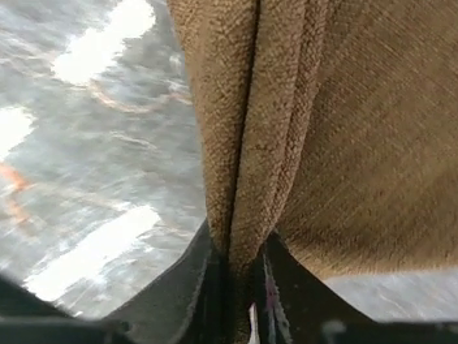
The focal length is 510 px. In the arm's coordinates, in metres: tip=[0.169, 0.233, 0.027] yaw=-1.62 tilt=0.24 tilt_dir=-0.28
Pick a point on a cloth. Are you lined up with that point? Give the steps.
Cloth: at (419, 25)
Going straight down, the gripper lands at: (238, 227)
Error right in the picture ≈ 0.047 m
Error up in the picture ≈ 0.055 m
Picture right, in the arm's axes = (cos(yaw), sin(yaw)) = (cos(-1.62), sin(-1.62)) = (-0.049, -0.999)
Picture up, in the arm's axes = (-sin(yaw), cos(yaw)) = (0.999, -0.049)
Move = error right × picture right + error up × picture up = 0.047 × (-0.049, -0.999) + 0.055 × (0.999, -0.049) = (0.053, -0.050) m
Target = tip + move = (0.169, 0.233) + (0.053, -0.050) = (0.222, 0.183) m
Length of the move = √(0.053² + (-0.050)²) = 0.073 m
Lined up (within 0.02 m)? 0.073 ≥ 0.02, so no
